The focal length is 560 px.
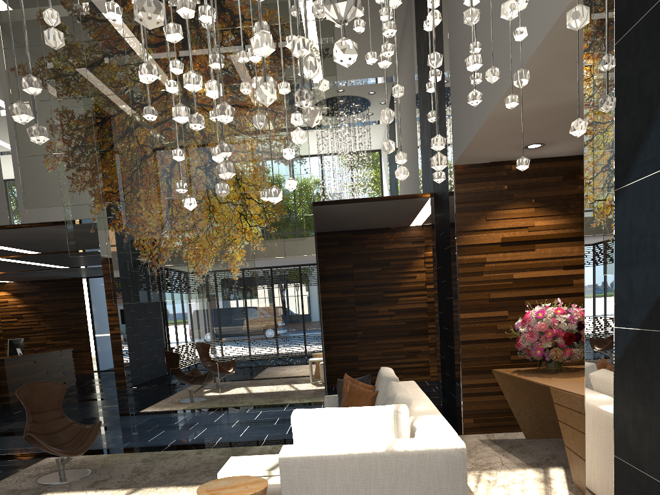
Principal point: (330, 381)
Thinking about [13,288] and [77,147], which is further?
[13,288]

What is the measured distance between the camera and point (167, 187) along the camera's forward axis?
620cm

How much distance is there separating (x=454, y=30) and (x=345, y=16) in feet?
18.2

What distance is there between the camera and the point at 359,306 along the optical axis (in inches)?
398

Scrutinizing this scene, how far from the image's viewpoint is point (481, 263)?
573cm

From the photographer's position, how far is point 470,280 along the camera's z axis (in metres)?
5.74

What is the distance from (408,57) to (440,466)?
5795 millimetres

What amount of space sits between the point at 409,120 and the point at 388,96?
388 mm

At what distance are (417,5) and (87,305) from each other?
506 inches

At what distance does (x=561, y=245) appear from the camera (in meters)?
5.67

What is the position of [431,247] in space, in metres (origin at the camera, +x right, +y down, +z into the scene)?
(1.81, -2.38, 9.91)

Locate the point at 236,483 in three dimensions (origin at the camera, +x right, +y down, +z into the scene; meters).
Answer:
(-0.52, 0.58, 3.12)

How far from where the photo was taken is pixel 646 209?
2035 millimetres

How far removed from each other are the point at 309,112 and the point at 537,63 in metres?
2.82

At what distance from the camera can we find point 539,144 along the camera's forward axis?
16.8 ft

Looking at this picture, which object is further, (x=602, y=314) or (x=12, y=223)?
(x=12, y=223)

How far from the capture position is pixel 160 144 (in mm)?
6137

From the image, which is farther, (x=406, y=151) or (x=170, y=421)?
(x=170, y=421)

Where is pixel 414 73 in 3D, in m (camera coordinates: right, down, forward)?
(1.04, -3.76, 6.79)

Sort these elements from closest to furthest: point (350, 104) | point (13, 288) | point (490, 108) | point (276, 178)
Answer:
point (490, 108), point (276, 178), point (350, 104), point (13, 288)

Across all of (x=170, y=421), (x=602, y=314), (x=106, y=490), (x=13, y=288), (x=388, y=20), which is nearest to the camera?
(x=388, y=20)

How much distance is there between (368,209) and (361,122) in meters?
1.25

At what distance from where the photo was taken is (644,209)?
80.8 inches
